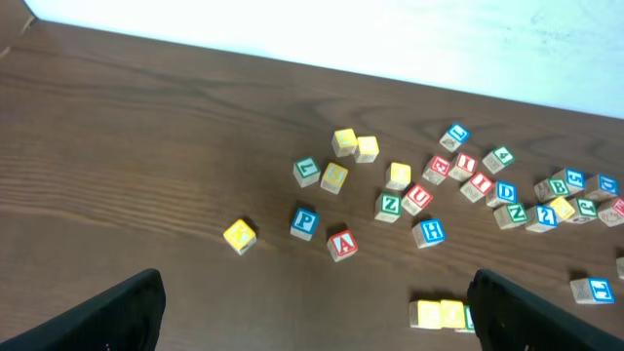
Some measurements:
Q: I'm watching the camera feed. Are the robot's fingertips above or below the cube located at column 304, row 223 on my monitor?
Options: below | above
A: below
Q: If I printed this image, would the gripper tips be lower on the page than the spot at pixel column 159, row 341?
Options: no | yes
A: no
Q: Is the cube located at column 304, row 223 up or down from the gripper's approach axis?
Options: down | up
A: down
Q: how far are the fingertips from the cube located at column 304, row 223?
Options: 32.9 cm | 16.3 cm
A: 32.9 cm
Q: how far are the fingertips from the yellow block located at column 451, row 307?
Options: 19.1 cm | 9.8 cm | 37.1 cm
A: 37.1 cm
